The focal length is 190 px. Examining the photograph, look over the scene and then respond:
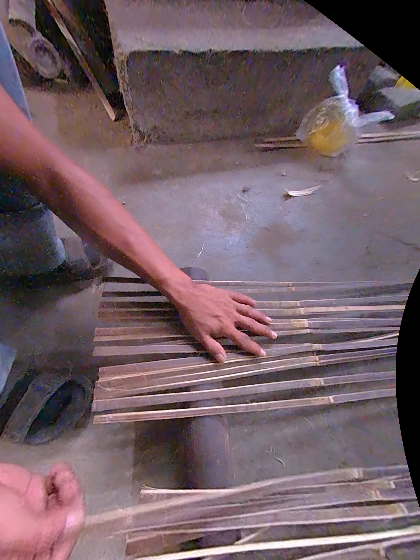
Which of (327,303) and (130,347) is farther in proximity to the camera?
(327,303)

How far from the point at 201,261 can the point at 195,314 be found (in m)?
0.204

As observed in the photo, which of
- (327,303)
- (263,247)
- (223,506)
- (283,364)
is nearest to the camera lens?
(223,506)

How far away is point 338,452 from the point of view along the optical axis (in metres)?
0.329

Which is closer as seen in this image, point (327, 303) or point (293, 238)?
point (327, 303)

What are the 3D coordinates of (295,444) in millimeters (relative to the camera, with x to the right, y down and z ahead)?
(149, 286, 332)

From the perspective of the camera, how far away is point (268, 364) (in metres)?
0.316

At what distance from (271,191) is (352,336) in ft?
1.382

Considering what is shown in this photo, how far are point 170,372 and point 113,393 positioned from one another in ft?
0.253

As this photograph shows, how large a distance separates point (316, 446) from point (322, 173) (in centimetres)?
68.4

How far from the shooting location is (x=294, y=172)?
22.90 inches

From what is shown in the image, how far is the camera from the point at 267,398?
0.298 m

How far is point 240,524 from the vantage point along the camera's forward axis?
0.227m

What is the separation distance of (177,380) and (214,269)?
0.255m

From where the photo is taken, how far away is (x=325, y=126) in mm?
549

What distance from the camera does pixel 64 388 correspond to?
0.324 m

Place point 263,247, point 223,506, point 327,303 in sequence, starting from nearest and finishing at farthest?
point 223,506, point 327,303, point 263,247

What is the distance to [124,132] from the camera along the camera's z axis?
65.3 cm

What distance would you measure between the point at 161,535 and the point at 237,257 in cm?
44.7

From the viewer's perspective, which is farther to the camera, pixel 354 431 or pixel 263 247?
pixel 263 247

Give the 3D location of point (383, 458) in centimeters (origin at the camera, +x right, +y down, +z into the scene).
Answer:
(29.7, 30.7, 32.8)

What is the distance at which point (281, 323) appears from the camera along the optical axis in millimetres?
344

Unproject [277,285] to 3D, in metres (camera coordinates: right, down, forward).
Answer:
(0.135, 0.011, 0.384)
